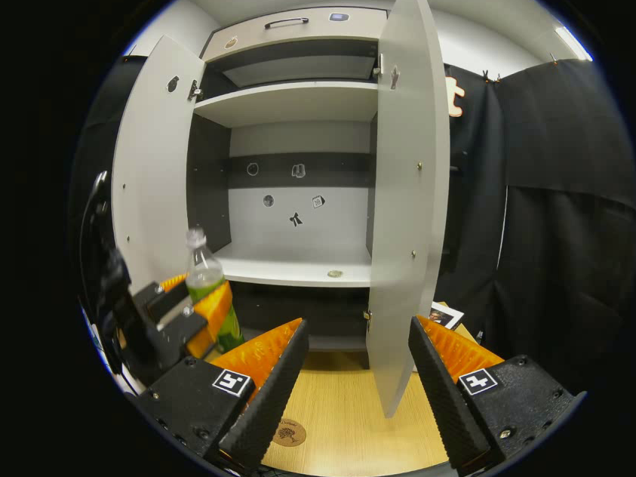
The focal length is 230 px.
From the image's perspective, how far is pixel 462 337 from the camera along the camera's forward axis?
9.8cm

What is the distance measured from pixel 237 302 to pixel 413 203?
25.08 inches

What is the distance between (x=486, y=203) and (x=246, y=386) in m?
1.244

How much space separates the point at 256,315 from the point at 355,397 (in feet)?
1.239

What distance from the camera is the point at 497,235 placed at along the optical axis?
36.59 inches

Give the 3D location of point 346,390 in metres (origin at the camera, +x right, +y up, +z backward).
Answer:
(0.054, -0.451, -0.462)

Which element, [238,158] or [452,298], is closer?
[238,158]

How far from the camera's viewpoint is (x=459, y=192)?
91.4 cm

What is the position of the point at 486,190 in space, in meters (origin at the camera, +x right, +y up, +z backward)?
(0.833, 0.288, -0.891)

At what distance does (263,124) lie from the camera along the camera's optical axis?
644mm

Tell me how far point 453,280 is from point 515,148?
0.908 meters

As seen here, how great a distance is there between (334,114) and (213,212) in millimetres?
476

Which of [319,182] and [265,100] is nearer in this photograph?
[265,100]

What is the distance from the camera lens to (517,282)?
0.803m

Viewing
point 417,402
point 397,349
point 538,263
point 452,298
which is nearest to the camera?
point 397,349

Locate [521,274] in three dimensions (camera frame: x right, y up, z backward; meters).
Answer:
(1.011, -0.203, -0.776)

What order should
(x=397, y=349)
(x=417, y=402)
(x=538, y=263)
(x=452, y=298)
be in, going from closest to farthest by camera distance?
(x=397, y=349) → (x=417, y=402) → (x=538, y=263) → (x=452, y=298)

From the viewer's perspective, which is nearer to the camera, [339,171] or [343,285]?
[343,285]

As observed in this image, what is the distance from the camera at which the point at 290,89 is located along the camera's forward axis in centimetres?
37.8

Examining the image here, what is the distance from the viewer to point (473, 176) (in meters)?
0.884

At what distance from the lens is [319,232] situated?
2.391 ft

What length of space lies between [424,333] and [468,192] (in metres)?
1.085

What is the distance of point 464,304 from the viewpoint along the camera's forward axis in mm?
1046
